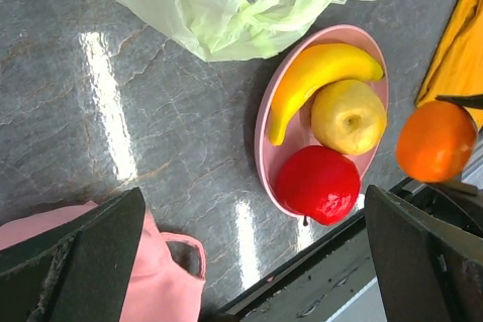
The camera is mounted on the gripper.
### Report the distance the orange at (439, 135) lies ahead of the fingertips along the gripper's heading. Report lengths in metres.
The orange at (439, 135) is 0.161 m ahead.

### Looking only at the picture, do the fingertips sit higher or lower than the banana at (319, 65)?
In the picture, the fingertips appear lower than the banana at (319, 65).

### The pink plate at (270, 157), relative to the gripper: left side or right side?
My answer: right.

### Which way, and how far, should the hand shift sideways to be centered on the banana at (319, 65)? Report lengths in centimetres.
5.6 cm right or so.

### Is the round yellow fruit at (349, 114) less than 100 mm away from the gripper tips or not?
No

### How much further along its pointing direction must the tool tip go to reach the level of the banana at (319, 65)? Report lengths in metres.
About 0.192 m.

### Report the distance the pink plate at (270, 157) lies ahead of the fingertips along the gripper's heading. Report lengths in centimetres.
About 15.0 cm.

